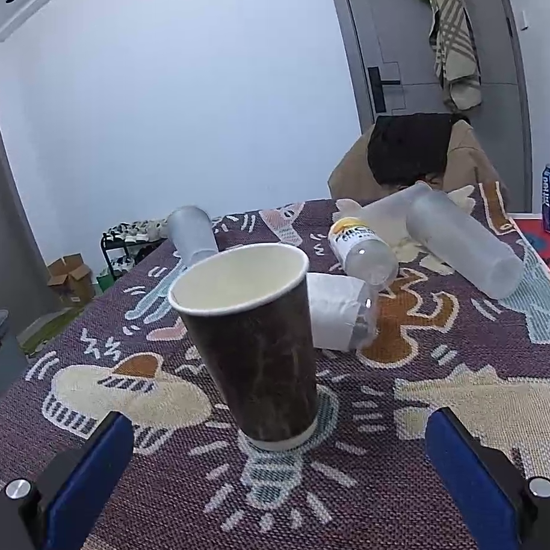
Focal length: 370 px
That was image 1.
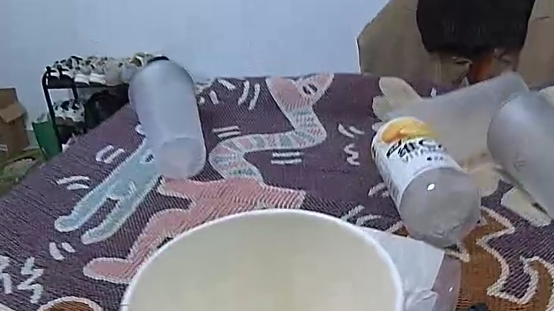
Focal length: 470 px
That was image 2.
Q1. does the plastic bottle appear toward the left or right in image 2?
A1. Right

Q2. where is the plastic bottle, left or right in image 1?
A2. Right

